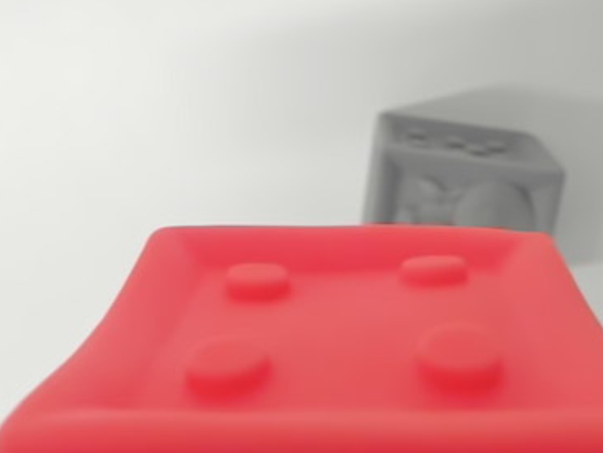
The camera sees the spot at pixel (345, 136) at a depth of 11.2 inches.
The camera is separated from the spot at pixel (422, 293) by 3.6 inches.
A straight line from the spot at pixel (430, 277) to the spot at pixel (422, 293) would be 0.1 inches long.
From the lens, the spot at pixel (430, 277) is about 3.7 inches away.
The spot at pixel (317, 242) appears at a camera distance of 4.0 inches.
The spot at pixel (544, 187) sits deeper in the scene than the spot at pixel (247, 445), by 6.4 inches.
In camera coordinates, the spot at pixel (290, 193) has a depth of 11.5 inches.
